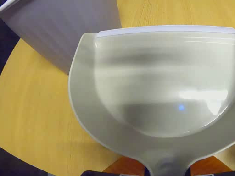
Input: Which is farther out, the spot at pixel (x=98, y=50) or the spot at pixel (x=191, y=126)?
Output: The spot at pixel (x=98, y=50).
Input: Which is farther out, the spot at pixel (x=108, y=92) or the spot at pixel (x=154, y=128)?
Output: The spot at pixel (x=108, y=92).
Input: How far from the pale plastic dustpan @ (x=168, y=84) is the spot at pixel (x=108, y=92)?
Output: 6.8 cm.
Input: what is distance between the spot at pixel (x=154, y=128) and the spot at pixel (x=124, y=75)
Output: 7.3 cm.
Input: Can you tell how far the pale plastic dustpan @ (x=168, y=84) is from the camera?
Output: 14.5 cm.
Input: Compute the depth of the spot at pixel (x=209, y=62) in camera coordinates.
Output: 12.9 cm.
